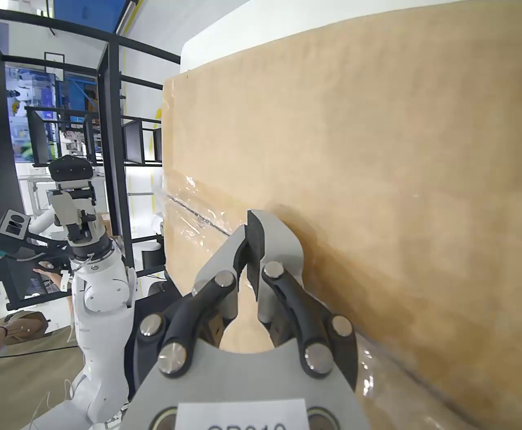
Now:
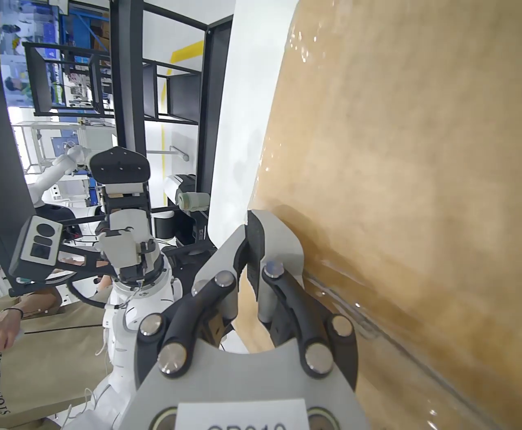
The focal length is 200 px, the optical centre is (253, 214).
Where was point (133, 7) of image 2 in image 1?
[113, 84]
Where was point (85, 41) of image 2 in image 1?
[80, 103]
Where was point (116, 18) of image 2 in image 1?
[103, 89]
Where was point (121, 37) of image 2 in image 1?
[108, 102]
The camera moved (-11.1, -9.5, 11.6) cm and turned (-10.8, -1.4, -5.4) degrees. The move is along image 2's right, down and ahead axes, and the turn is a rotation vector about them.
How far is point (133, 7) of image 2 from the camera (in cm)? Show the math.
Match in image 1: (113, 84)
Lens distortion: too large to triangulate
Depth ≈ 36.5 cm
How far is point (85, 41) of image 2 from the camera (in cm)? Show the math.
Match in image 1: (80, 103)
Lens distortion: too large to triangulate
Depth ≈ 233.1 cm
